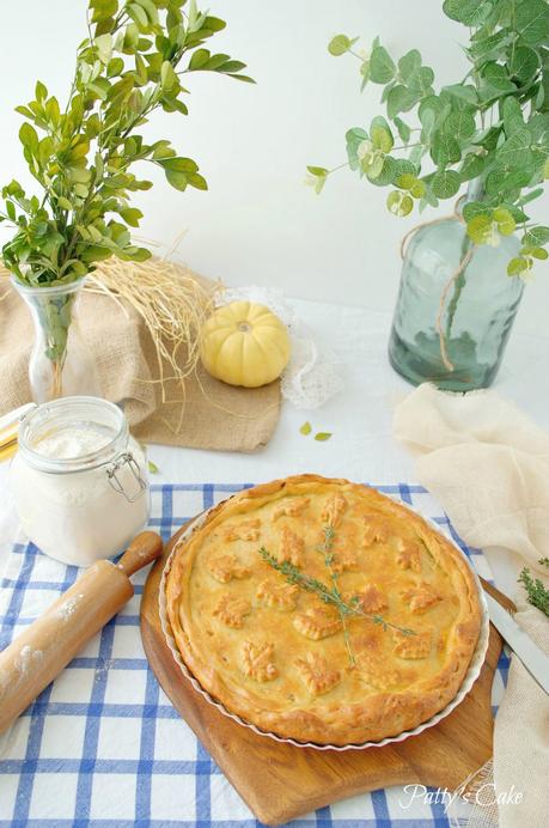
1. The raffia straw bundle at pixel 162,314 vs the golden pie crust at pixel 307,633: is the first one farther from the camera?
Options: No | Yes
Yes
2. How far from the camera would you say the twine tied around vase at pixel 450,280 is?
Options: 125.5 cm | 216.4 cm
125.5 cm
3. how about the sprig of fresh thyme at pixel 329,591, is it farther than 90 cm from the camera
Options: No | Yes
Yes
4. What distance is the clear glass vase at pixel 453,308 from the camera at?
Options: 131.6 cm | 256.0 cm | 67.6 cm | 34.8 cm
131.6 cm
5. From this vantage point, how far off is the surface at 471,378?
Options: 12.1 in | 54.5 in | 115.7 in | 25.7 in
54.5 in
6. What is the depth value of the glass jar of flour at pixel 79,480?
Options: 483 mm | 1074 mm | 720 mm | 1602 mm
1074 mm
